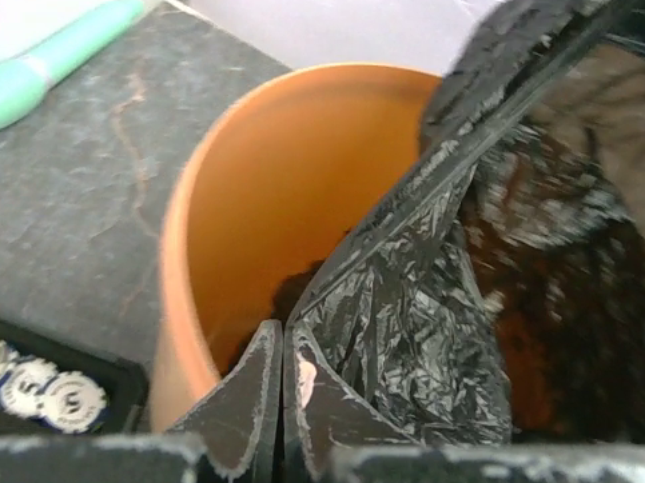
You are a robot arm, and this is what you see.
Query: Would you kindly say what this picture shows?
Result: It shows a gripper pinching a black plastic bag at an orange container on a dark grey surface.
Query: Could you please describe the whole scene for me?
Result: The gripper's dark, worn jaws are holding the edge of a black plastic bag beside an orange, round container with something dark inside it. The container stands on a dark grey surface, with part of a turquoise object at the upper left and a black item with round white and blue markings at the lower left. A pale surface is visible behind the container, and some brown and dark material shows on the right.
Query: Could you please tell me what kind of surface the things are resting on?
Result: They are on a dark grey, mottled surface with some brownish marks.
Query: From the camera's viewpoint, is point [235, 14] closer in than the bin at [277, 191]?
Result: No
